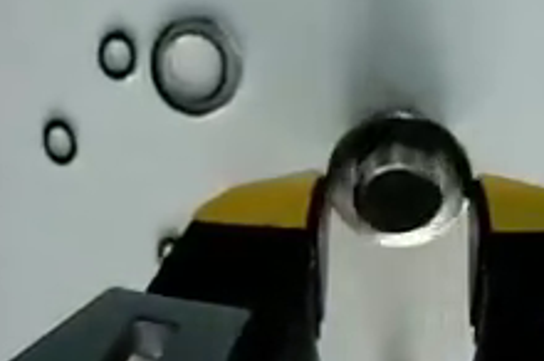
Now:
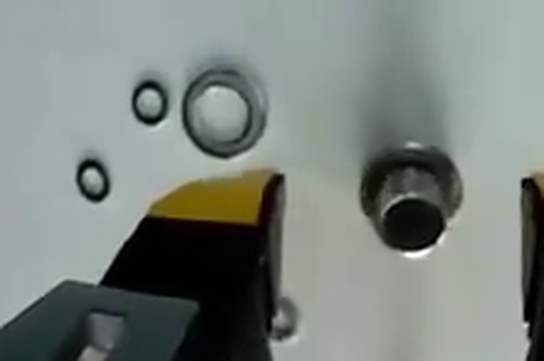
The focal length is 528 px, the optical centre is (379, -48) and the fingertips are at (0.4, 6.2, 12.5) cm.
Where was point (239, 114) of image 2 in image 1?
[212, 66]
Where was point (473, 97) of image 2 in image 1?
[466, 63]
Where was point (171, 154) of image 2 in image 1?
[141, 112]
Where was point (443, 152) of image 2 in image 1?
[437, 123]
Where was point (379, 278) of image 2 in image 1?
[363, 257]
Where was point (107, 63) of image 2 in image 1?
[75, 13]
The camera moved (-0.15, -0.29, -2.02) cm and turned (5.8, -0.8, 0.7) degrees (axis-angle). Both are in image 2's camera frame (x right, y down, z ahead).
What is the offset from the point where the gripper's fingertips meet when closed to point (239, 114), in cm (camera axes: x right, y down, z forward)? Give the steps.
Same point in image 1: (212, 66)
Lens distortion: large, but it mostly cancels out here
Corrected for the turn = (212, 66) rotated by (-5.8, 0.8, -0.7) degrees = (217, 125)
Disparity in x = 217 − 239 = -22 px
Pixels from centre = 217 − 379 = -162 px
Depth = (focal length × move right − pixels from centre × move ahead) / disparity = (528 × (-0.15) − (-162) × (-2.02)) / (-22) = (-79.2 − 327.24) / (-22) = -406.44 / (-22) = 18.5 cm
Right of the camera ≈ -5.2 cm
Down from the camera ≈ 6.0 cm
From the fingertips = (right, down, depth) − fingertips = (-5.2, 6.0, 18.5) − (0.4, 6.2, 12.5) = (-5.6, -0.2, 6.0) cm
Between the fingers? no
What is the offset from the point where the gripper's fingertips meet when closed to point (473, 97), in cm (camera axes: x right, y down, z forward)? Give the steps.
Same point in image 1: (466, 63)
Lens distortion: too large to triangulate
Depth by eye ≈ 18.9 cm
Right of the camera ≈ 3.5 cm
Down from the camera ≈ 5.4 cm
From the fingertips = (right, down, depth) − fingertips = (3.5, 5.4, 18.9) − (0.4, 6.2, 12.5) = (3.1, -0.8, 6.4) cm
Between the fingers? no
